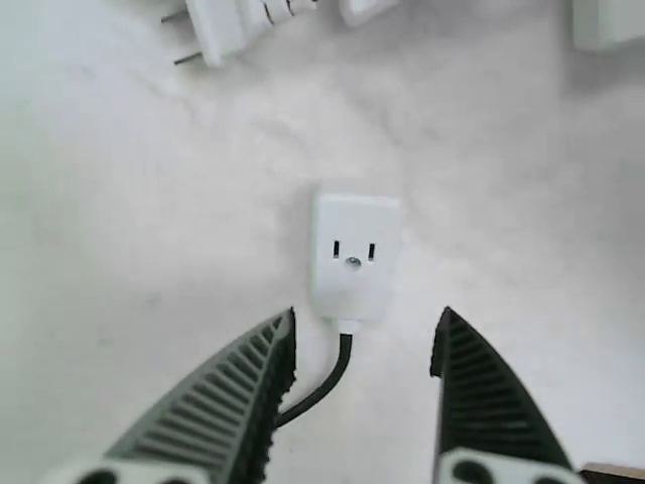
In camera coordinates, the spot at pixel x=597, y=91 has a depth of 15.2 cm.
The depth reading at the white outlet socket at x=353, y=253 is 16.2 cm.
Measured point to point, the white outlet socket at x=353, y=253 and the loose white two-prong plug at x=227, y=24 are 8.4 cm apart.
